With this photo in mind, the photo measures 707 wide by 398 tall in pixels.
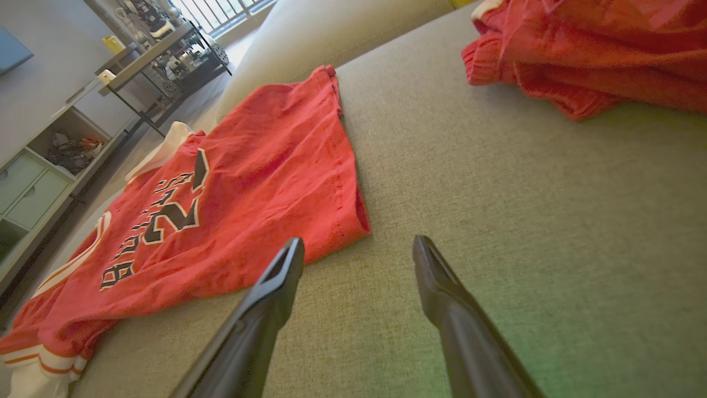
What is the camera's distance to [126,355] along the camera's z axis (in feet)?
0.637

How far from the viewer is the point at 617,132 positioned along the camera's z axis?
0.133 m

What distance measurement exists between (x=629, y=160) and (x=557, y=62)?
57mm

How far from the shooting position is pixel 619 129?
0.134 metres

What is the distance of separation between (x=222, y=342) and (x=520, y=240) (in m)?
0.124

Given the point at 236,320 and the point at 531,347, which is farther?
the point at 531,347

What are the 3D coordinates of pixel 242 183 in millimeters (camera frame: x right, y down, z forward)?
(-96, -13, 238)

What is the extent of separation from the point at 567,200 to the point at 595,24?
3.03 inches

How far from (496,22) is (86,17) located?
11.561ft

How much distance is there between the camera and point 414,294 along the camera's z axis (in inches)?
5.22

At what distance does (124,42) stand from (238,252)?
329.8 cm

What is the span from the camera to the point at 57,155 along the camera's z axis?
5.896ft

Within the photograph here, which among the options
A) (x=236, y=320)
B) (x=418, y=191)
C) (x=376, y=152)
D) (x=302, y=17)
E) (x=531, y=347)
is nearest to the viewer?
(x=236, y=320)

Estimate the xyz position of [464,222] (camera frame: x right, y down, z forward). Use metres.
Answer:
(0.057, 0.012, 0.141)

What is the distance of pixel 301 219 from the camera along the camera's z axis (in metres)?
0.181

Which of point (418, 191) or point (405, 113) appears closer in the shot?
point (418, 191)

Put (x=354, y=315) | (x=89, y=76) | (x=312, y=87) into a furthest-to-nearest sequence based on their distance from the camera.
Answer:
1. (x=89, y=76)
2. (x=312, y=87)
3. (x=354, y=315)

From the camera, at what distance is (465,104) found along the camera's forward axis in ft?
0.619

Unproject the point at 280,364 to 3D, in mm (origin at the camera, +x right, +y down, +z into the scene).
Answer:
(-38, 87, 143)

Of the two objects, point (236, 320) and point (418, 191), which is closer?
point (236, 320)

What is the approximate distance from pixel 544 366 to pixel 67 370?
323mm

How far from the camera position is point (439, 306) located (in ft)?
0.252

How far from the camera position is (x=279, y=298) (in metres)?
0.083
